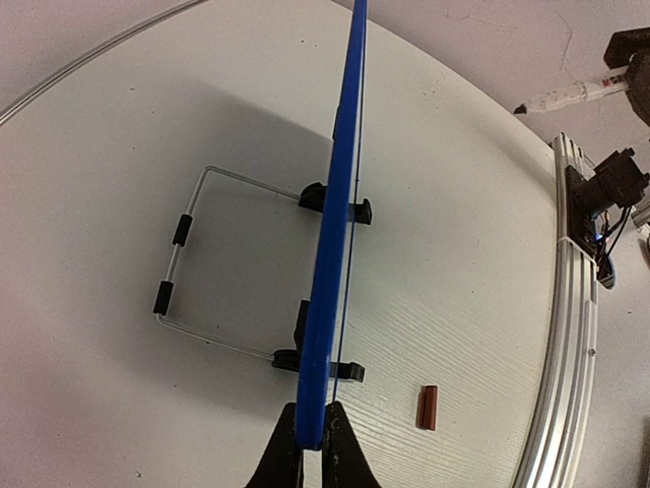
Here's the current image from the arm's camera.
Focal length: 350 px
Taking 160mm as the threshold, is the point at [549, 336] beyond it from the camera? Yes.
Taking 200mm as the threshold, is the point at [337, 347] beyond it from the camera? Yes.
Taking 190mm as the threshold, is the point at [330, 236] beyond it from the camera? No.
